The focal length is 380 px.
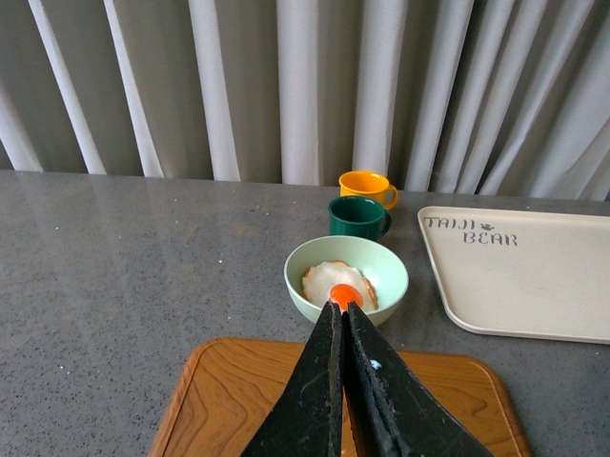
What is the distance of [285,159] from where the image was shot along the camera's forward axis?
0.690 m

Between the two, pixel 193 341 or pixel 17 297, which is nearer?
pixel 193 341

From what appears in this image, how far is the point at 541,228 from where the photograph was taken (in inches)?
22.92

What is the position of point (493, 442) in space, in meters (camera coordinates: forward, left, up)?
(0.292, -0.146, -0.161)

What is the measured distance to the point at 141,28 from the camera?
0.564 m

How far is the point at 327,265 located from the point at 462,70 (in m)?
0.386

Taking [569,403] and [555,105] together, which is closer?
[569,403]

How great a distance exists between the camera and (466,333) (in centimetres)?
40.1

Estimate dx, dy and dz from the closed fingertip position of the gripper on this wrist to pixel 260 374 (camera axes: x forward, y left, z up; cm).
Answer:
(24.0, 4.8, -10.5)

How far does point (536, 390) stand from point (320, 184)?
46.7cm

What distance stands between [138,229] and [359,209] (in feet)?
1.079

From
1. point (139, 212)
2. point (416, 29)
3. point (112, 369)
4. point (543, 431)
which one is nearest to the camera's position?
point (543, 431)

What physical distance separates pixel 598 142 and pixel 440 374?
509 mm

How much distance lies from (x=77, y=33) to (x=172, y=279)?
43.9 cm

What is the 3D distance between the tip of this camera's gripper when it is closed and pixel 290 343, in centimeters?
28.7

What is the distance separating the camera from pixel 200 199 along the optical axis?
654mm

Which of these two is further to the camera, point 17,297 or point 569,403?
point 17,297

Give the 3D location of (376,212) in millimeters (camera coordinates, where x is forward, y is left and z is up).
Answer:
(508, -95, 28)

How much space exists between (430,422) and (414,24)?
61.7 centimetres

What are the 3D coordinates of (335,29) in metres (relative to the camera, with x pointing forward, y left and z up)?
(0.560, -0.045, 0.304)

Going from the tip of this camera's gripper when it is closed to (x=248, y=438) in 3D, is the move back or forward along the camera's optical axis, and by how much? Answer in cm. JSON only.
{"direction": "forward", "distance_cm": 19.0}

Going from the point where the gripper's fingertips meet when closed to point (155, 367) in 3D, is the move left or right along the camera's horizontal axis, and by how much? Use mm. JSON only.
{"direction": "left", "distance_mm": 150}

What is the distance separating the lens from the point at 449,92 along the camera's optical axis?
58.4cm

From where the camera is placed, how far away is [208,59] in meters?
0.574

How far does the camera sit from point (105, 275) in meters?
0.477

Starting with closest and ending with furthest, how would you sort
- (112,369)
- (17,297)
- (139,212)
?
(112,369) → (17,297) → (139,212)

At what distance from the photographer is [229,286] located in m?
0.461
